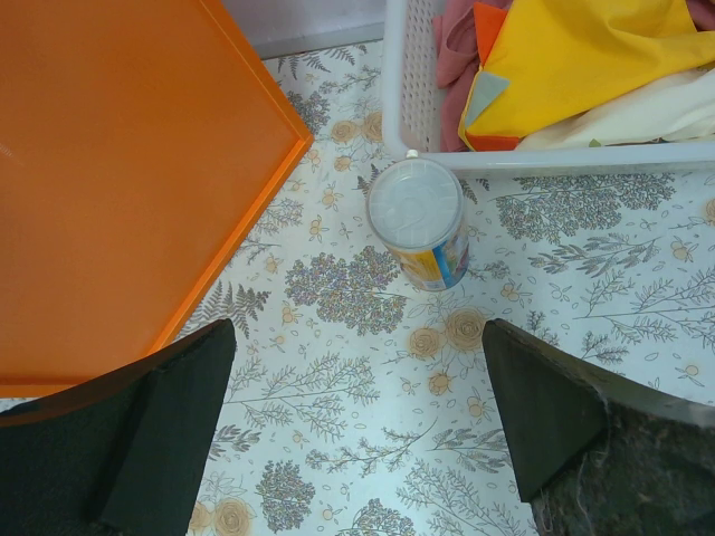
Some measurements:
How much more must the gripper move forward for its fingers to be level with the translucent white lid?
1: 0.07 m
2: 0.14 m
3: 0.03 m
2: 0.14 m
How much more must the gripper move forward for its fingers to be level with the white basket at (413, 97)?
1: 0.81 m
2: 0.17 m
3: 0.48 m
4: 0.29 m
4: 0.29 m
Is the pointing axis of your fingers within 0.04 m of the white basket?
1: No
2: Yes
1: No
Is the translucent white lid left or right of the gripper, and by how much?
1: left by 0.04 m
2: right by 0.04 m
2: right by 0.04 m
